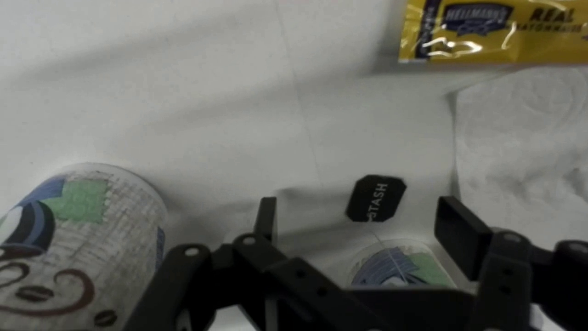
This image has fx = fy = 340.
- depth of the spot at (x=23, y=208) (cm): 12.9
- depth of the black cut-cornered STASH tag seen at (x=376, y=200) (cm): 18.7
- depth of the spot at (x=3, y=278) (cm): 9.7
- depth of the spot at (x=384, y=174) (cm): 17.8
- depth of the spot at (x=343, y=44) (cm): 13.5
